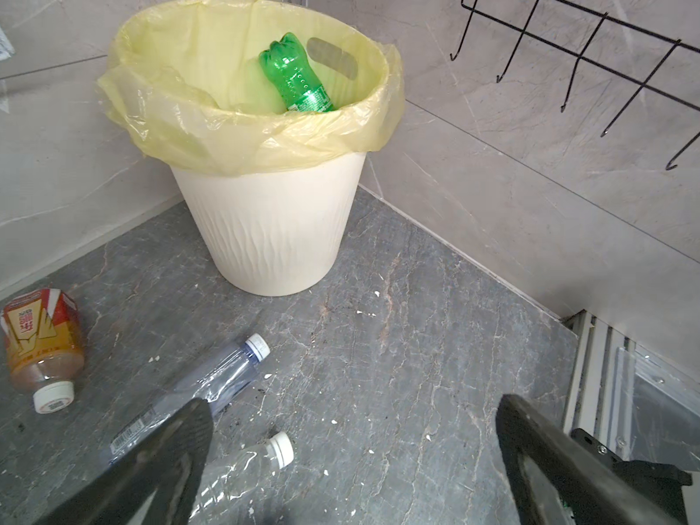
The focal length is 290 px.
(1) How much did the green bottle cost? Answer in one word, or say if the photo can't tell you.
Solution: Unknown
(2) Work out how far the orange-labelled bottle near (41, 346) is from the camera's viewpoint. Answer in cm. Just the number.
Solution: 33.9
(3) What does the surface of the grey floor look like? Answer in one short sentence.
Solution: It has a marble-like pattern with thin, pale and brownish veins.
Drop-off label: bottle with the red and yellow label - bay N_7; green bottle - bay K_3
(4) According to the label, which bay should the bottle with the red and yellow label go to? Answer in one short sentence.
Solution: It should go to bay N_7.
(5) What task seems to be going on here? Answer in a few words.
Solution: Putting empty bottles in the bin
